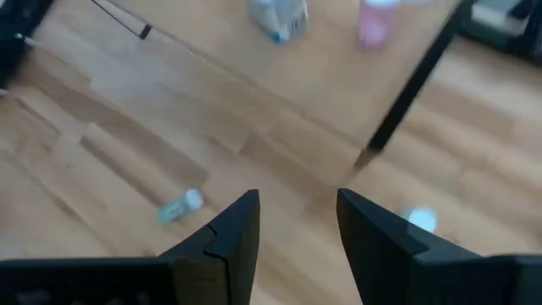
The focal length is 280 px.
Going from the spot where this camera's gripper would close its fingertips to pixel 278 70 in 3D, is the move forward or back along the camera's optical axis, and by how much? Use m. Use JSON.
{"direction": "forward", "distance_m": 0.123}

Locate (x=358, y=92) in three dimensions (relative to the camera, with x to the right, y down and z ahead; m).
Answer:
(0.064, -0.047, 0.215)

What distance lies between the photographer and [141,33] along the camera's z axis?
446 mm

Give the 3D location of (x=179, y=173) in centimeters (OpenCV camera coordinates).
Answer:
(-14.3, 2.9, 39.9)

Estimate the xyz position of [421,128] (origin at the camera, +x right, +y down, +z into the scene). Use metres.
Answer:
(0.181, -0.031, 0.342)

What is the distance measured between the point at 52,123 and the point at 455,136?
61.5cm

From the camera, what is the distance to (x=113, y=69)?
1.472 ft

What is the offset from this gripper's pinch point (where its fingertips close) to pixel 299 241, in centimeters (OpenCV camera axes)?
(1.9, 9.6, 24.3)

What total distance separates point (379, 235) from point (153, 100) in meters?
0.428

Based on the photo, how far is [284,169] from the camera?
36.9 centimetres

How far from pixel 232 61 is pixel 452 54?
0.939 ft

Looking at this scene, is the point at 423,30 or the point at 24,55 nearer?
the point at 423,30

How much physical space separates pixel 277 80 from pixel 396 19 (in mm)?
106

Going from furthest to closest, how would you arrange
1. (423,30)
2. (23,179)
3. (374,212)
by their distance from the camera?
(23,179) → (423,30) → (374,212)

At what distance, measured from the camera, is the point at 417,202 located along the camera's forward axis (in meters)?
0.332

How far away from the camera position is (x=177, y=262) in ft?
0.117

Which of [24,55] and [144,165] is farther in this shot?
[24,55]

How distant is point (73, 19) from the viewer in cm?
48.1

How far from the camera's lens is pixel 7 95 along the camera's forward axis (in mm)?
490

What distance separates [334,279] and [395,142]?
0.611 ft

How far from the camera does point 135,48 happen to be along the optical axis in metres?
0.444

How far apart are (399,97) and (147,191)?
36.5 cm

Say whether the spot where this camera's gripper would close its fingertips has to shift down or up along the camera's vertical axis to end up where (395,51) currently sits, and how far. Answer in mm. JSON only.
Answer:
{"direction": "up", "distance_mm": 98}

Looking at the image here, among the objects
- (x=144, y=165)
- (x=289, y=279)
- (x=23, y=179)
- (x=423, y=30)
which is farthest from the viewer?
(x=23, y=179)

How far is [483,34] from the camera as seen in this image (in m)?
0.335

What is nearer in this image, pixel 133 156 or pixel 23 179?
pixel 133 156

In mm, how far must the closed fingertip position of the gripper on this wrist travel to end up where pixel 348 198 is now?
20
